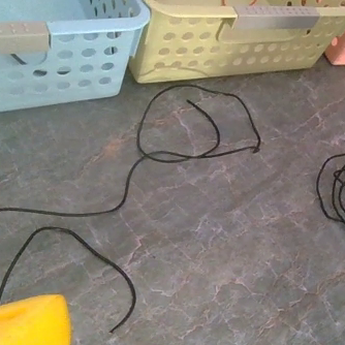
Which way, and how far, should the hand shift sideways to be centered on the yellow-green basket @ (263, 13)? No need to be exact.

right: 2 cm

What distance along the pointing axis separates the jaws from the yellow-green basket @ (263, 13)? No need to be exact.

24 cm

